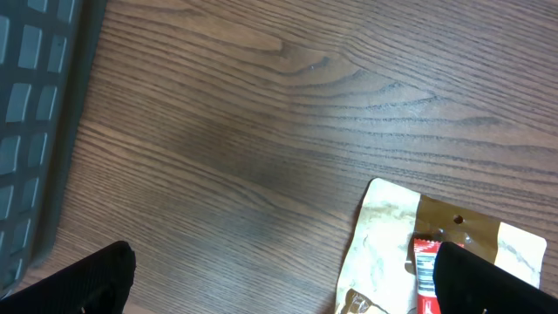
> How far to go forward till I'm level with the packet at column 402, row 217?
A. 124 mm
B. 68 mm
A
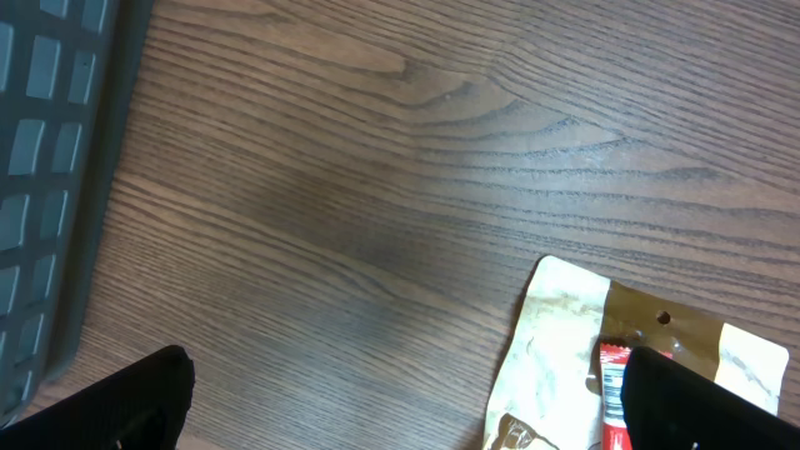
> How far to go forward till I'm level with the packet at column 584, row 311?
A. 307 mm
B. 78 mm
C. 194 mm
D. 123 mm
D
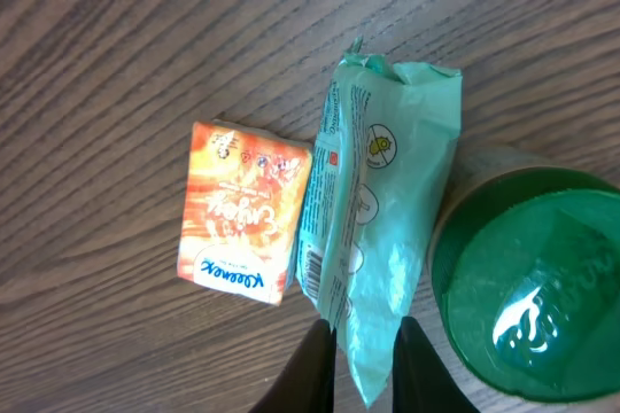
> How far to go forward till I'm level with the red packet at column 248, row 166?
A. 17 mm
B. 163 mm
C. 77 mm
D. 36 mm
C
